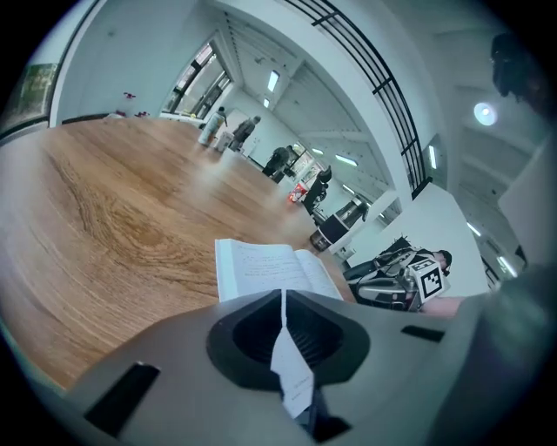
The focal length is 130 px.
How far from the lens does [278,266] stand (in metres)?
0.263

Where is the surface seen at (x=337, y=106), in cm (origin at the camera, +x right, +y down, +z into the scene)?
(124.1, -262.2, 220.2)

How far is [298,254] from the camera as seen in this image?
12.95 inches

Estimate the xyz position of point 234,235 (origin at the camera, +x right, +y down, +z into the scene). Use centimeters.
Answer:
(-9.2, 2.2, 24.8)

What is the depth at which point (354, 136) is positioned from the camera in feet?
8.448

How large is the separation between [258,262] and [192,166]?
1.047ft

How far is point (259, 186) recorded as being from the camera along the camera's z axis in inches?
23.37

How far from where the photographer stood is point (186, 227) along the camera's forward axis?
0.181m

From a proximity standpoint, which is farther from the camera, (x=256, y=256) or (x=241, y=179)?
(x=241, y=179)

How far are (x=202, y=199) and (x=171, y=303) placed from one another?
0.212 meters

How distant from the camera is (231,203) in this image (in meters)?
0.321

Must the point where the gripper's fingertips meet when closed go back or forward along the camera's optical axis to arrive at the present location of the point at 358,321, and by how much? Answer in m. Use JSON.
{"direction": "back", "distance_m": 0.059}

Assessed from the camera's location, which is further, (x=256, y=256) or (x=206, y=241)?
(x=256, y=256)

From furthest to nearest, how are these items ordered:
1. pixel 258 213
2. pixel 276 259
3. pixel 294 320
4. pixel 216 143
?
pixel 216 143 → pixel 258 213 → pixel 276 259 → pixel 294 320

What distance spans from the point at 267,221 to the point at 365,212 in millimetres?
338

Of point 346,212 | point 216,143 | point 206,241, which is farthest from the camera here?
point 216,143

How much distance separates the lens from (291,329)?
0.090 metres

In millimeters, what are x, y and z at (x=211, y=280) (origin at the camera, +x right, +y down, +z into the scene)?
(-94, 75, 155)

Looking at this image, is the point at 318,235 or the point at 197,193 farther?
the point at 318,235

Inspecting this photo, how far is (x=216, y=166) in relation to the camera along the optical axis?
16.38 inches

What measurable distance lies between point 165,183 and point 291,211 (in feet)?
1.733

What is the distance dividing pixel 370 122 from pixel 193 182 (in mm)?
2791

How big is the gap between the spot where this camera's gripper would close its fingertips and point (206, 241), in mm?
154

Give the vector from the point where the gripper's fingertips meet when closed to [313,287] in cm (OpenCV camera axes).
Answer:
(6.8, 9.6, 17.5)

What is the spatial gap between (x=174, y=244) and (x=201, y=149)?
470 mm

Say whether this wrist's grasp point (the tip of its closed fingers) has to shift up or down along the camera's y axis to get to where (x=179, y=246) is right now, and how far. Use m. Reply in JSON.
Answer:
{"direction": "up", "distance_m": 0.022}

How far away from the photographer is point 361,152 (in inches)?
120.87
